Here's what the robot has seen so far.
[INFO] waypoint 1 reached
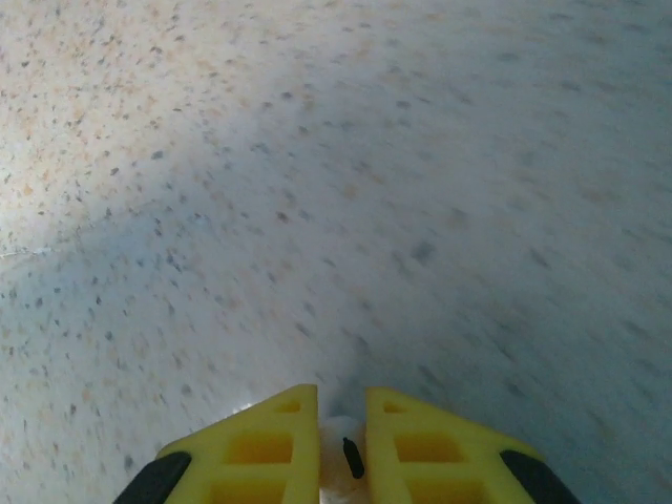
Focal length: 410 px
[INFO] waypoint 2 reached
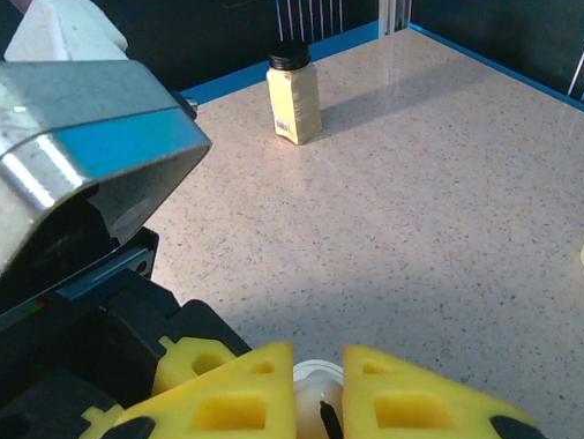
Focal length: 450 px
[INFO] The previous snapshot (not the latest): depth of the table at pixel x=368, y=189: 11.2 centimetres
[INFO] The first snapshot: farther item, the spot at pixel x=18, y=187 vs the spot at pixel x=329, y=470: the spot at pixel x=18, y=187
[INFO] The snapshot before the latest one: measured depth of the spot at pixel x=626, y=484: 8.2 centimetres
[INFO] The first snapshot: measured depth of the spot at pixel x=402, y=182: 10.9 centimetres
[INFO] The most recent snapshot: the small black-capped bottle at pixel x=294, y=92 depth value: 46.6 centimetres
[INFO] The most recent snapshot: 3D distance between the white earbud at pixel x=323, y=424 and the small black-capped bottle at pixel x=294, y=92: 41.3 centimetres
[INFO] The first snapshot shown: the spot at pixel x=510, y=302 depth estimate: 9.5 centimetres
